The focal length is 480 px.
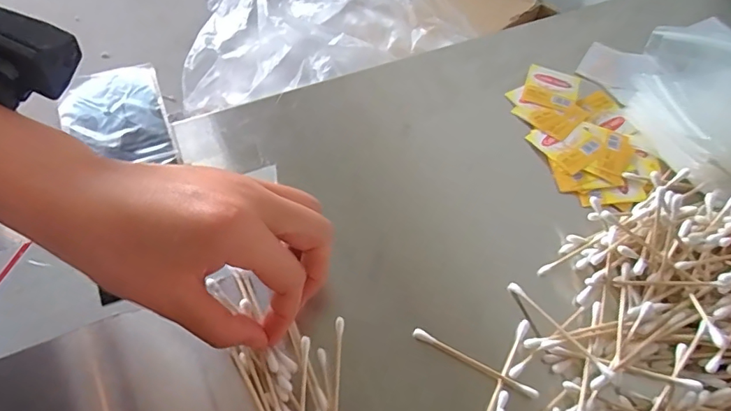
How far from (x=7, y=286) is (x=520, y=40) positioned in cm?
38.4

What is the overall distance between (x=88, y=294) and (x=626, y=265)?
1.021 ft

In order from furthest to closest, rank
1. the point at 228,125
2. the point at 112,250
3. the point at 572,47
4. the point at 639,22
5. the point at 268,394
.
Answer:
the point at 639,22, the point at 572,47, the point at 228,125, the point at 268,394, the point at 112,250

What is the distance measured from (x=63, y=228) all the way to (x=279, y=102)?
0.593ft

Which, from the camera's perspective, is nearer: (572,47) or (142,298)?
(142,298)

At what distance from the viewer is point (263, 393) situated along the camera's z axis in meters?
0.25

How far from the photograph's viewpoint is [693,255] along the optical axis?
27.5 centimetres

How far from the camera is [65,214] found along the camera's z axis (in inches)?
7.87

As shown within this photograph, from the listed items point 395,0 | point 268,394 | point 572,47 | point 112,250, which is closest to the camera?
point 112,250

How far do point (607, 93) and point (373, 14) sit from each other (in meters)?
0.50

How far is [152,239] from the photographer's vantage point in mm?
203

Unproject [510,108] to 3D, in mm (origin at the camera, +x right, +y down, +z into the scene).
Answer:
(107, -71, 354)

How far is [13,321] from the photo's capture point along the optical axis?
264 millimetres

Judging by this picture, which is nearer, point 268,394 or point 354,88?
point 268,394

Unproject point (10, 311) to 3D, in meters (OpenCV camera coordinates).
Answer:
(-0.197, 0.059, 0.267)

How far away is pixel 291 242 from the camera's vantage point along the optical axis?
24.1 cm

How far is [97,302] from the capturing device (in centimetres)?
27.3

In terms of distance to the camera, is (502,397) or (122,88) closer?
(502,397)

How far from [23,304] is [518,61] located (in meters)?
0.37

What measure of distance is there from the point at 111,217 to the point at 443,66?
0.844ft

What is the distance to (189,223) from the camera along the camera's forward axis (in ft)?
0.67

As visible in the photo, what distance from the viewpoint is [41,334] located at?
264 millimetres

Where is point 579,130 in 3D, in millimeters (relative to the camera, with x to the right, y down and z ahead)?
(152, -53, 342)
